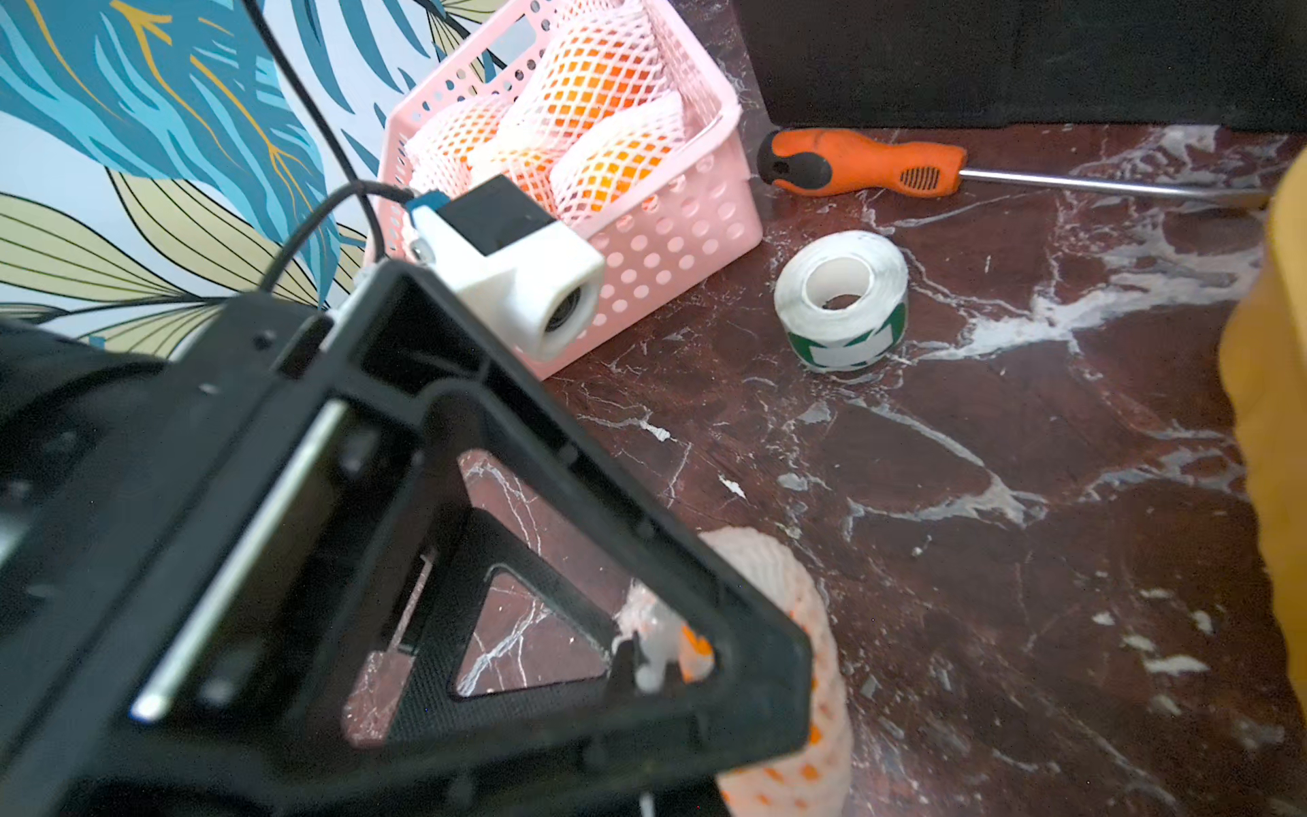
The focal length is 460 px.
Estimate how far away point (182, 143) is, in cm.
42.1
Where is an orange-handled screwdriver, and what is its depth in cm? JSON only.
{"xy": [814, 160], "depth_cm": 23.7}
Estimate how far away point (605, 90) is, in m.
0.320
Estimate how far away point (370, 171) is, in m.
0.534
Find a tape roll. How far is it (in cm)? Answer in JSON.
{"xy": [851, 262], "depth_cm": 20.3}
